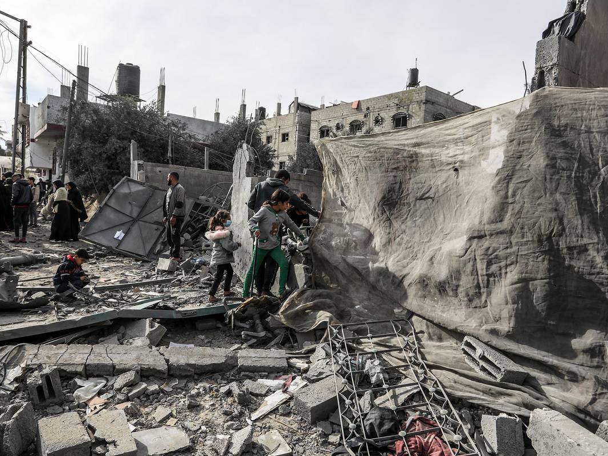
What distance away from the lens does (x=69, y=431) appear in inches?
99.9

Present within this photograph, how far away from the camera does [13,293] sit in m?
4.70

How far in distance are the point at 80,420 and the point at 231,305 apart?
2.38 metres

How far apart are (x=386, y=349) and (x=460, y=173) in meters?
1.78

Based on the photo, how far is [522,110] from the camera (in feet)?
11.1

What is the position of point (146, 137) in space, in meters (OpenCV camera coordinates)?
(-6.52, -3.74, 16.63)

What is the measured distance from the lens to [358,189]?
4801 millimetres

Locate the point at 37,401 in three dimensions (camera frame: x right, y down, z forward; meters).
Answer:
(-2.02, 1.32, 3.06)

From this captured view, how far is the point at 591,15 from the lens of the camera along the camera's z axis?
6.12 m

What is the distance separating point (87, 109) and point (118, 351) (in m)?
15.3

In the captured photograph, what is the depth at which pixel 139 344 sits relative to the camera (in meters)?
4.14

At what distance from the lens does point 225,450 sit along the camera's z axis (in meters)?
2.66

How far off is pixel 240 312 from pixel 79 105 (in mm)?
15496

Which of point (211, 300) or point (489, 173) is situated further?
point (211, 300)

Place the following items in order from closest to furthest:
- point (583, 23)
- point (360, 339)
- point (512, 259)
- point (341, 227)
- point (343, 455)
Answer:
point (343, 455) → point (512, 259) → point (360, 339) → point (341, 227) → point (583, 23)

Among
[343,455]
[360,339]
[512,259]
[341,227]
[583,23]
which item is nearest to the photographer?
[343,455]

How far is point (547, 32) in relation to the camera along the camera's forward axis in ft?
19.7

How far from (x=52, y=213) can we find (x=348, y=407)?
905cm

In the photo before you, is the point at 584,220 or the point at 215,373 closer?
the point at 584,220

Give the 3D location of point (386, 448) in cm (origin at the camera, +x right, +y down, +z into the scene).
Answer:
(53, 143, 262)

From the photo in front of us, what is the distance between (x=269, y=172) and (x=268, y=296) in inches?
220

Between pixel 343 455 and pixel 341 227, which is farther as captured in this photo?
pixel 341 227

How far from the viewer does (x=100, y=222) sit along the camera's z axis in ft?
27.7
